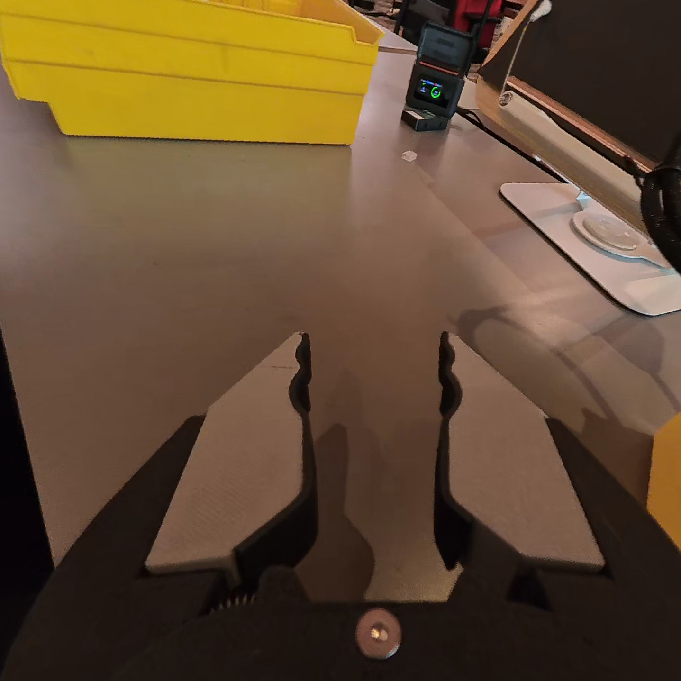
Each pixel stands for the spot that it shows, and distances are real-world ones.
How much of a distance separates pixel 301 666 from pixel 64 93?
418 millimetres

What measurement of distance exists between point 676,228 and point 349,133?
1.160 feet

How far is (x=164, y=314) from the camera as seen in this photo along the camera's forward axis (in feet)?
0.775

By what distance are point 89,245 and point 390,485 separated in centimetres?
24.1

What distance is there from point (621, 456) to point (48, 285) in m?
0.351

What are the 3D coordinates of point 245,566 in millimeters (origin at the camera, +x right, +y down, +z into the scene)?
(-15, 38, 62)

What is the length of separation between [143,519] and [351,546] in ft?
0.375

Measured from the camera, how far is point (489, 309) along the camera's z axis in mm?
289

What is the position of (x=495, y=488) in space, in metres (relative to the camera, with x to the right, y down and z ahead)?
(0.031, 0.029, 0.070)

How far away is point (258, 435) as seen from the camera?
0.087 meters

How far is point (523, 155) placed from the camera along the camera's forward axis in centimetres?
54.5

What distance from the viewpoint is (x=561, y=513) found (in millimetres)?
64

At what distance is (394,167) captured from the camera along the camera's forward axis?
1.416 ft

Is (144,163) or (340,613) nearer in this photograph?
(340,613)

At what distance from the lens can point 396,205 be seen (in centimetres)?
37.5

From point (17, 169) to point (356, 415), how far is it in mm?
309

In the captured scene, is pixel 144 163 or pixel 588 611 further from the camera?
pixel 144 163

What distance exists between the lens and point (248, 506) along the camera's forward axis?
70 millimetres

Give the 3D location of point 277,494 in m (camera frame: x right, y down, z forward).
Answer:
(-0.011, 0.030, 0.072)

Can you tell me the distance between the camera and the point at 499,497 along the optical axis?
2.67 inches
